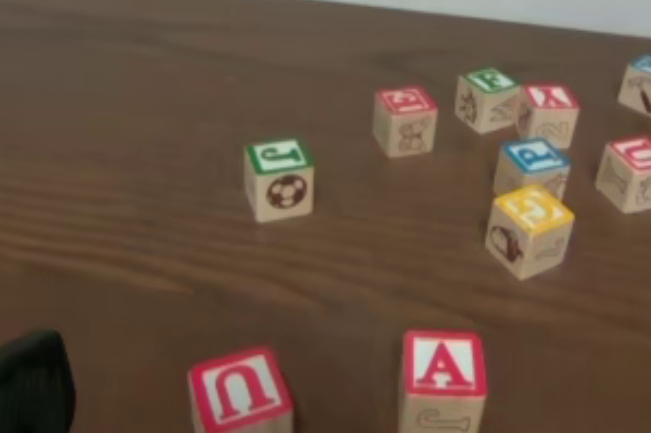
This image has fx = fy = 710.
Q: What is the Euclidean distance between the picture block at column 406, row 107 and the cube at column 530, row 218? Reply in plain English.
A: Taking depth into account, the picture block at column 406, row 107 and the cube at column 530, row 218 are 112 millimeters apart.
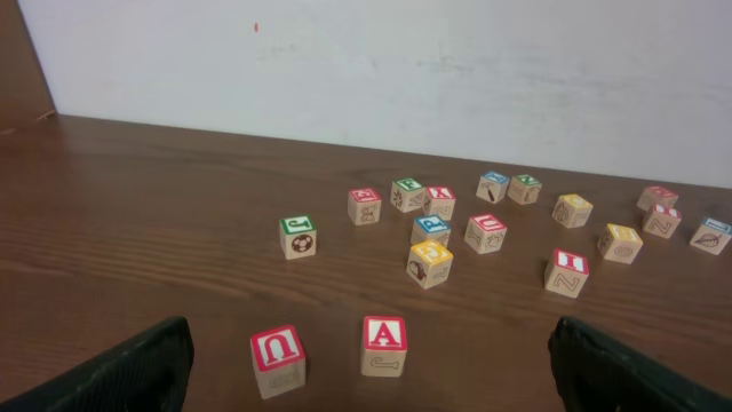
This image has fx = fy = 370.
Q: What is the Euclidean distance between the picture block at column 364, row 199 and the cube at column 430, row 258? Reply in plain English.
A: Taking depth into account, the picture block at column 364, row 199 and the cube at column 430, row 258 are 112 millimeters apart.
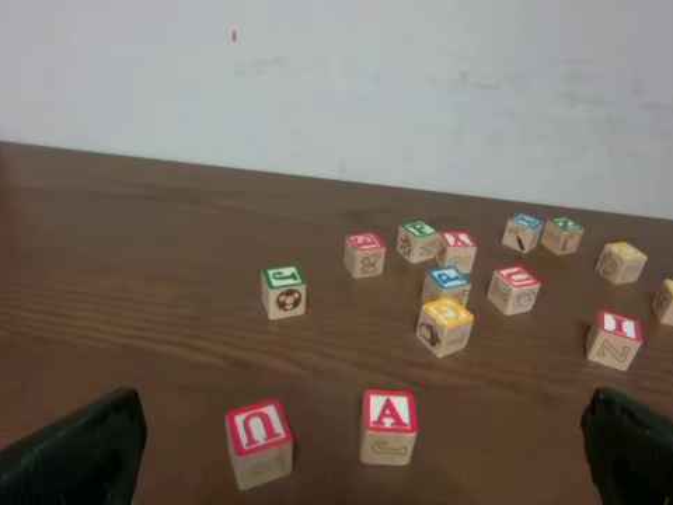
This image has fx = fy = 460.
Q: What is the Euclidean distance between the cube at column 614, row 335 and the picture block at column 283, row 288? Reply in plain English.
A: Taking depth into account, the cube at column 614, row 335 and the picture block at column 283, row 288 are 256 millimeters apart.
